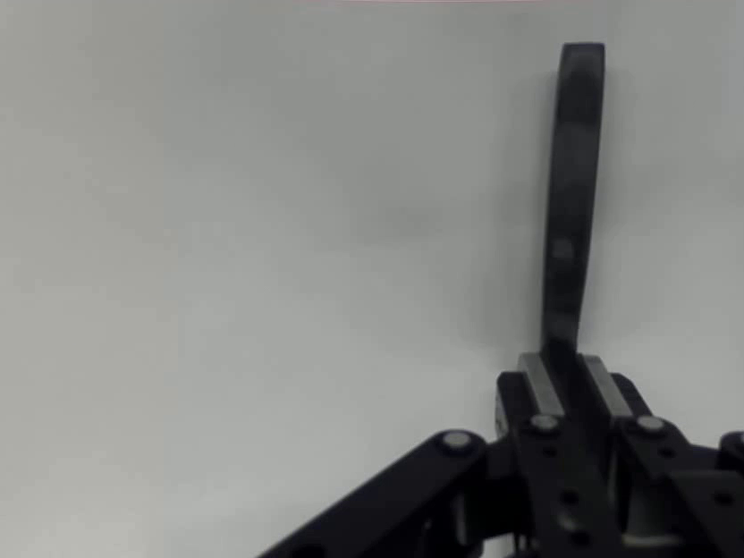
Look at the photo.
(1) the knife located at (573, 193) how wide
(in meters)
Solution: 0.011 meters
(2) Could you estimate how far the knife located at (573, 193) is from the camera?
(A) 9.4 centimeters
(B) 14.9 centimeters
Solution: (B) 14.9 centimeters
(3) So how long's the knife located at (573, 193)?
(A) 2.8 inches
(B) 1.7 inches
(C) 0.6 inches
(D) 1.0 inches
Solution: (A) 2.8 inches
